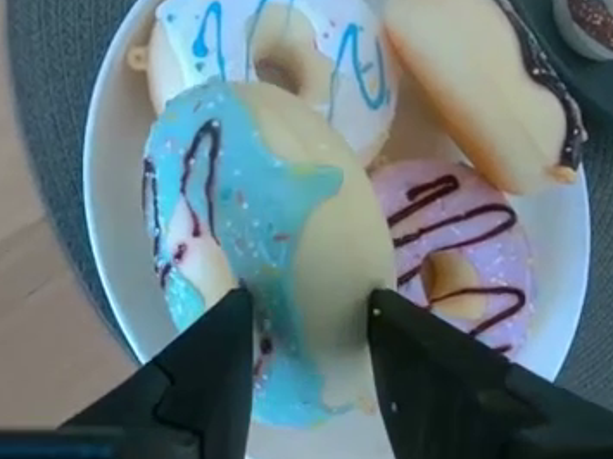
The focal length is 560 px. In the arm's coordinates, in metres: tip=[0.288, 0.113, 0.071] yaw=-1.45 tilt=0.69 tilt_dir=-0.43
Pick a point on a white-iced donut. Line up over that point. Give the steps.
White-iced donut: pixel (261, 21)
Spot straight below the gripper: (302, 326)
Error right in the picture ≈ 0.010 m (as if seen from straight overhead; perspective puts the point's pixel left of the landing spot)
Error up in the picture ≈ 0.093 m
Picture right, in the arm's axes = (cos(yaw), sin(yaw)) = (cos(-1.45), sin(-1.45)) = (0.121, -0.993)
Picture up, in the arm's axes = (-sin(yaw), cos(yaw)) = (0.993, 0.121)
Move = error right × picture right + error up × picture up = 0.010 × (0.121, -0.993) + 0.093 × (0.993, 0.121) = (0.094, 0.001) m
New position = tip + move = (0.288, 0.113) + (0.094, 0.001) = (0.382, 0.114) m
Distance to move = √(0.094² + 0.001²) = 0.094 m
Lined up already (within 0.02 m)? 0.094 ≥ 0.02, so no
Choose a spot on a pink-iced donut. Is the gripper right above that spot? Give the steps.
Pink-iced donut: pixel (461, 244)
Spot straight below the gripper: (302, 326)
Error right in the picture ≈ 0.086 m
Error up in the picture ≈ 0.031 m
Picture right, in the arm's axes = (cos(yaw), sin(yaw)) = (cos(-1.45), sin(-1.45)) = (0.121, -0.993)
Picture up, in the arm's axes = (-sin(yaw), cos(yaw)) = (0.993, 0.121)
Move = error right × picture right + error up × picture up = 0.086 × (0.121, -0.993) + 0.031 × (0.993, 0.121) = (0.041, -0.082) m
New position = tip + move = (0.288, 0.113) + (0.041, -0.082) = (0.329, 0.031) m
Distance to move = √(0.041² + (-0.082)²) = 0.092 m
Lined up (within 0.02 m)? 0.092 ≥ 0.02, so no
